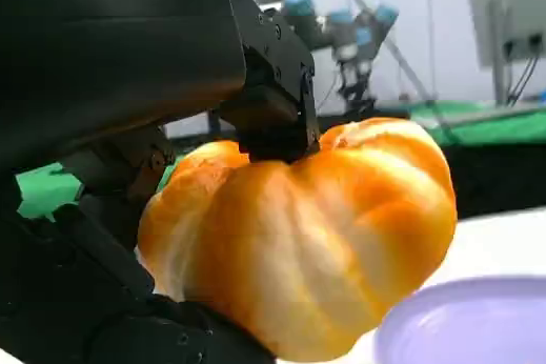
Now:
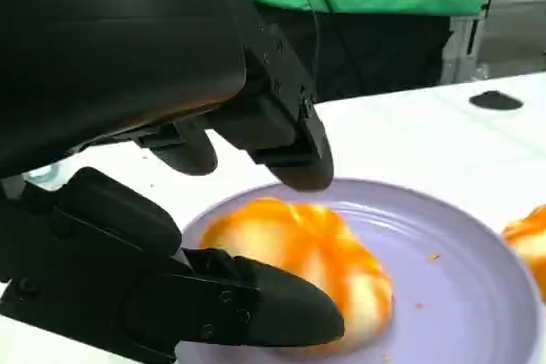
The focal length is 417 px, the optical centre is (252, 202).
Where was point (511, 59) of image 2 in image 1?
out of view
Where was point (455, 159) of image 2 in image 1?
out of view
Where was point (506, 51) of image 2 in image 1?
out of view
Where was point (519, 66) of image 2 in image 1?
out of view
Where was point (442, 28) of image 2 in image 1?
out of view
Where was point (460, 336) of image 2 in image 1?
out of view
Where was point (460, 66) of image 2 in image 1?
out of view
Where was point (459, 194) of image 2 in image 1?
out of view
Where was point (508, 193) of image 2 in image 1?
out of view
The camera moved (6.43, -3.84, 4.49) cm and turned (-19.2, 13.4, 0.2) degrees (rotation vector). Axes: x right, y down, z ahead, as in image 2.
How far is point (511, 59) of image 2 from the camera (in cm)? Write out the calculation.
In image 1: out of view, so can't triangulate
Depth ≈ 266.5 cm
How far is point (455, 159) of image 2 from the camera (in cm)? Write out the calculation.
In image 1: out of view, so can't triangulate
Depth ≈ 38.8 cm
